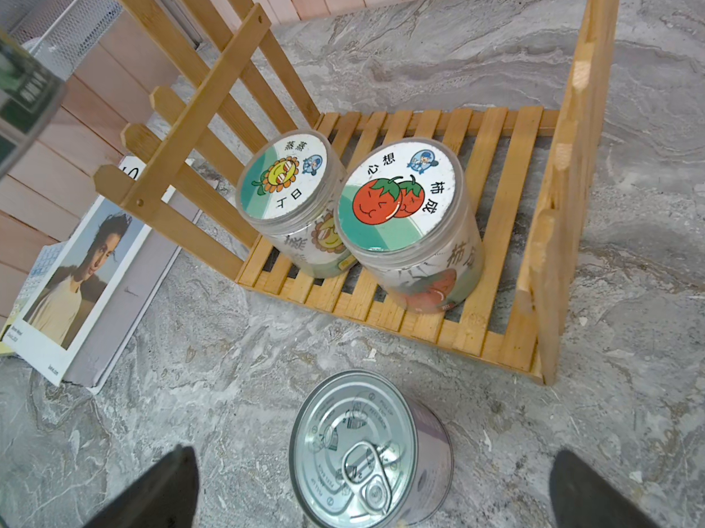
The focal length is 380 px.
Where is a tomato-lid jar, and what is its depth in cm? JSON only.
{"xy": [407, 222], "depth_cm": 21.7}
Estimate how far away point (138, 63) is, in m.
0.713
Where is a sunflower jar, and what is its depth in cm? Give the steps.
Pixel: (290, 183)
Opposite edges: (271, 242), (345, 168)
Apparent span = sqrt((345 - 271)^2 + (242 - 168)^2) = 105 px
Physical span ≈ 7.5 cm
Distance from the camera = focal length * physical span / apparent span = 380 * 7.5 / 105 = 27.1 cm
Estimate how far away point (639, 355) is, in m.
0.236
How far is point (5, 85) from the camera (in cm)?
11.8
